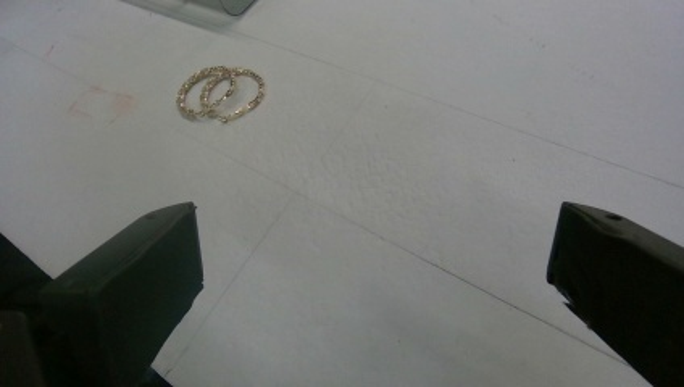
So how far is point (x=121, y=79) from point (x=525, y=265)?
[A] 29 centimeters
[B] 64 centimeters
A
What's the depth to point (x=525, y=265)?
[A] 9 centimeters
[B] 16 centimeters
B
How much distance lies between point (x=496, y=65) and point (x=500, y=347), point to point?
[A] 11 centimeters
[B] 17 centimeters
B
what depth is point (x=468, y=332) at
[A] 121 centimeters
[B] 61 centimeters
[C] 15 centimeters
[D] 31 centimeters
C
what is distance between point (x=557, y=41) and point (x=468, y=332)
[A] 19 centimeters
[B] 13 centimeters
[C] 29 centimeters
A
If I'm looking through this camera, how far away is point (x=121, y=79)?
[A] 16 centimeters
[B] 26 centimeters
B
